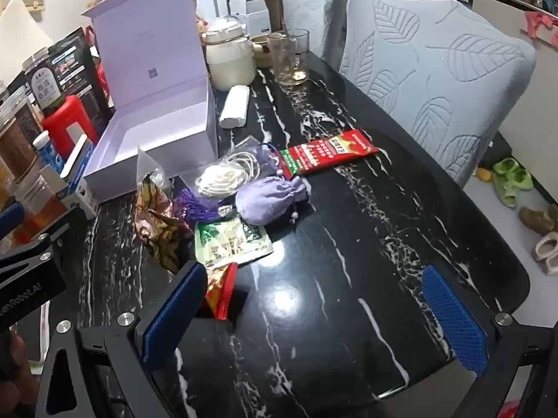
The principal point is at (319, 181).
Prompt: I need the 3D location of the purple drawstring pouch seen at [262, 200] in the camera's coordinate frame (x right, y forward, z up). What is it in centimetres?
Response: (-5.4, 26.3, -1.5)

Prompt: Give me the signed offset of the red sachet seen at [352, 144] from the camera along each of the axes x right, y forward, z up, in centimetres.
Response: (5.1, 35.5, 5.7)

